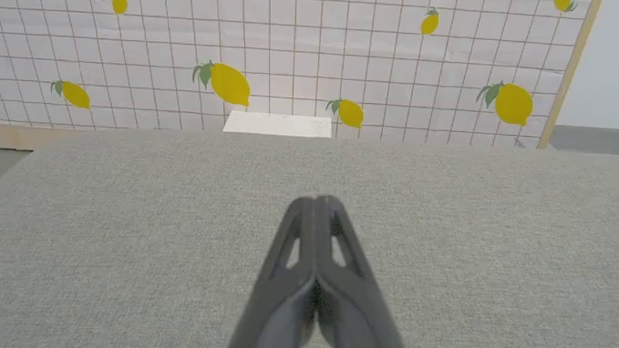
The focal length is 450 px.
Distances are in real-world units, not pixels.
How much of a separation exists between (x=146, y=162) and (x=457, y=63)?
0.700 metres

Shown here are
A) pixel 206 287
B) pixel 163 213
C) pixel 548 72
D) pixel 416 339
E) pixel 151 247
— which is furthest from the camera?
pixel 548 72

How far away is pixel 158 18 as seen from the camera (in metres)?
0.874

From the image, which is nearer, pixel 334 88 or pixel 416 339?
pixel 416 339

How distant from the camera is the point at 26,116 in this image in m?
1.006

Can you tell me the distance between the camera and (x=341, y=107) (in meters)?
0.968

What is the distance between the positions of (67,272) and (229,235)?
108 millimetres

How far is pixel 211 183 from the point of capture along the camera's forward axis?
1.237 ft

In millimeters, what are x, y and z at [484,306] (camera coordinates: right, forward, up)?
(105, 272, -80)

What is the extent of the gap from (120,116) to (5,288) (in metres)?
0.781

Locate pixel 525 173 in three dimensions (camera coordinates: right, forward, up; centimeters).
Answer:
(19.5, 41.3, 0.1)

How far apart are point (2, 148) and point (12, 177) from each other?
0.848 m

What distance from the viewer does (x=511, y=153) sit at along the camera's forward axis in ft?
1.445

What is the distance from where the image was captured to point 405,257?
305 mm

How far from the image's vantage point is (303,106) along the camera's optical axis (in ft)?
3.187

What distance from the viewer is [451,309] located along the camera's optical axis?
269 mm

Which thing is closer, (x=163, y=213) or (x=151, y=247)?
(x=151, y=247)

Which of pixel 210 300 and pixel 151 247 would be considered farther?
pixel 151 247

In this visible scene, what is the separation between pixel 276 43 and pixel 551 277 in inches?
28.41

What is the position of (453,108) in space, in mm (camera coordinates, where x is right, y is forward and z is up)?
(302, 960, 139)

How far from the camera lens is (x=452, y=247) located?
31.6 cm

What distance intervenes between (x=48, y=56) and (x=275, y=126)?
1.637 ft

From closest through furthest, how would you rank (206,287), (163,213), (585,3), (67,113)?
1. (206,287)
2. (163,213)
3. (585,3)
4. (67,113)
